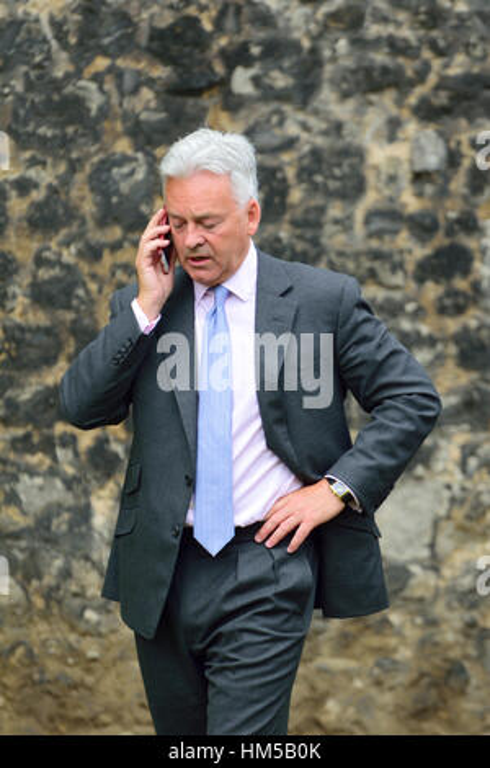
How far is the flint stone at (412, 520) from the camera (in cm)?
877.3
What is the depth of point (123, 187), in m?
8.891
